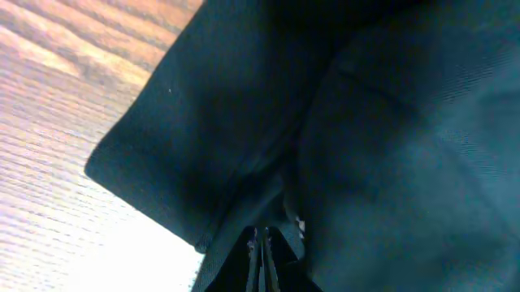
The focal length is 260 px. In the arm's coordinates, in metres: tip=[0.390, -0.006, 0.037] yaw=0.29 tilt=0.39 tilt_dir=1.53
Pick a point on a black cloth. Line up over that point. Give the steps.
Black cloth: pixel (282, 100)
Spot straight below the gripper: (249, 203)
Offset right in the image: about 0.017 m
Offset up in the image: about 0.053 m
Image right, in the arm's axes = (cos(yaw), sin(yaw)) = (cos(0.29), sin(0.29)) = (0.958, 0.286)
Image up, in the arm's axes = (-sin(yaw), cos(yaw)) = (-0.286, 0.958)
Move = offset right * image right + offset up * image up = 0.017 * (0.958, 0.286) + 0.053 * (-0.286, 0.958) = (0.001, 0.056) m
New position = tip + move = (0.390, -0.006) + (0.001, 0.056) = (0.391, 0.050) m
Distance to move = sqrt(0.001^2 + 0.056^2) = 0.056 m
Lined up already (within 0.02 m)? 0.056 >= 0.02, so no
